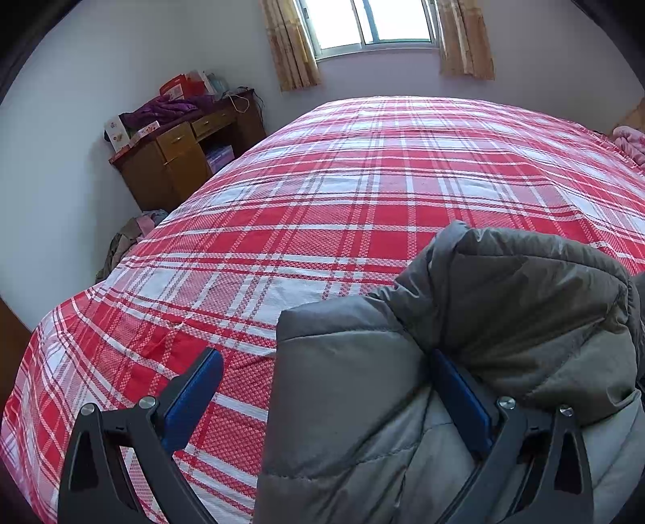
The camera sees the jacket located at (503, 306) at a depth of 8.4 centimetres.
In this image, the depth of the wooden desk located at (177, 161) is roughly 118.5 centimetres.
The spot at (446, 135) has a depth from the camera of 40.1 centimetres.
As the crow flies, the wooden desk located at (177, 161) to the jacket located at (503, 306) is 162.9 centimetres.
